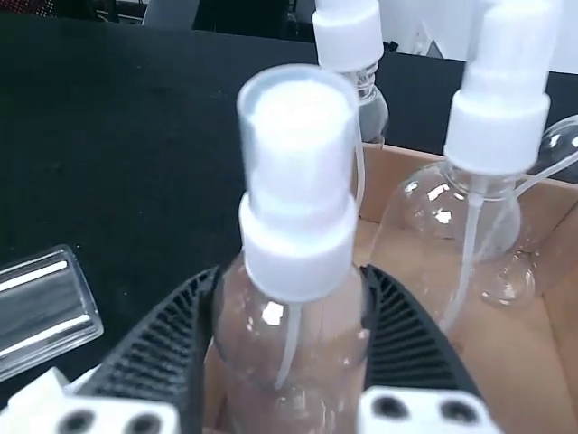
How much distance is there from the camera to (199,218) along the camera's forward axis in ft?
0.711

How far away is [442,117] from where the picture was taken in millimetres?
319

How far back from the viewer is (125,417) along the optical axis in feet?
0.244

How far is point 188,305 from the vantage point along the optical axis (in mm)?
108

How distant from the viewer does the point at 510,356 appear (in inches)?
7.48

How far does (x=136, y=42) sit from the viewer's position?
0.317 meters

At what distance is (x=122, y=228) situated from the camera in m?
0.210

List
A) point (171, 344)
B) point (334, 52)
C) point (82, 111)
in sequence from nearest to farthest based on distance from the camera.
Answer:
point (171, 344), point (334, 52), point (82, 111)

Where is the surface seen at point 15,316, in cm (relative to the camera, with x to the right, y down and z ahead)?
(-11.6, 4.4, 17.7)

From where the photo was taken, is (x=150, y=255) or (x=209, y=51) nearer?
(x=150, y=255)

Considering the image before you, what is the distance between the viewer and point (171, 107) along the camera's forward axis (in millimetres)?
271

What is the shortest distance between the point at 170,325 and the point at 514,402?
15.7cm

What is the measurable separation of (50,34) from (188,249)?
235mm

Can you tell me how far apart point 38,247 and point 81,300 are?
0.041 metres

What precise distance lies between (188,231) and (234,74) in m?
0.139

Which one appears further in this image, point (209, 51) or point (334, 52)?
point (209, 51)

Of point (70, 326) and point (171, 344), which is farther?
point (70, 326)

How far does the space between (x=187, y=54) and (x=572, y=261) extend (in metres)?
0.278

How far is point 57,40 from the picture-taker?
316mm

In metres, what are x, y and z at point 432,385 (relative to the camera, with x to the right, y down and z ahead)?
(0.030, 0.035, 0.084)

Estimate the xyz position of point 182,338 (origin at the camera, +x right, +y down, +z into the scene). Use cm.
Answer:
(-2.4, 3.0, 9.9)

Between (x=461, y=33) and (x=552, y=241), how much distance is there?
118.0 centimetres

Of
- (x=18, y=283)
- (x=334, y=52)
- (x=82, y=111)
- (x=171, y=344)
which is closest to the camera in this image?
(x=171, y=344)
